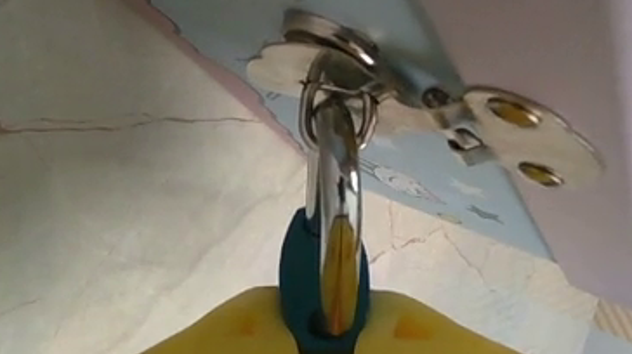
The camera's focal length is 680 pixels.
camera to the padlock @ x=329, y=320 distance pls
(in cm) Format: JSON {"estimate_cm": 7.9}
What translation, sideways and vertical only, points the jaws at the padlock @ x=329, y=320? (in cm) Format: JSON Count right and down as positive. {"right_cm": 0.0, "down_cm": -1.2}
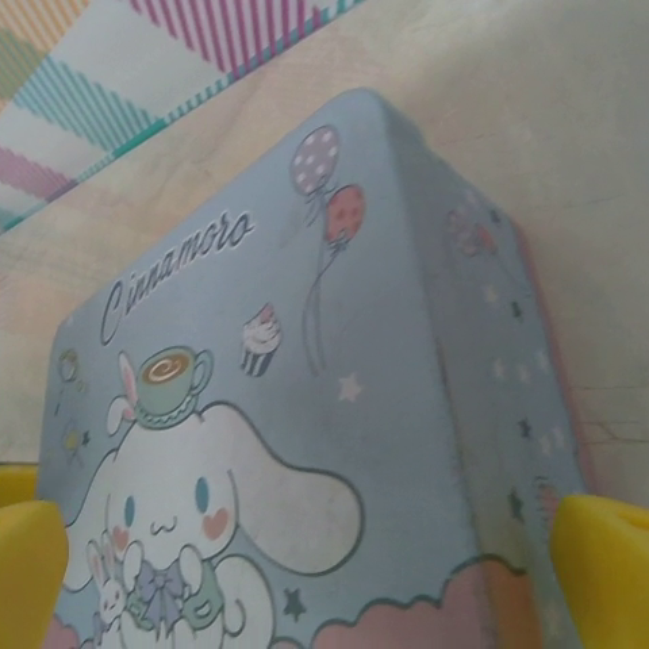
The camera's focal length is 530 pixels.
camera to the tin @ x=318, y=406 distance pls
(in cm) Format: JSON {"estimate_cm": 10.6}
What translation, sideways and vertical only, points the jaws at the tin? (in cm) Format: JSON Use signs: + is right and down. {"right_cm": 0.3, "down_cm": -1.1}
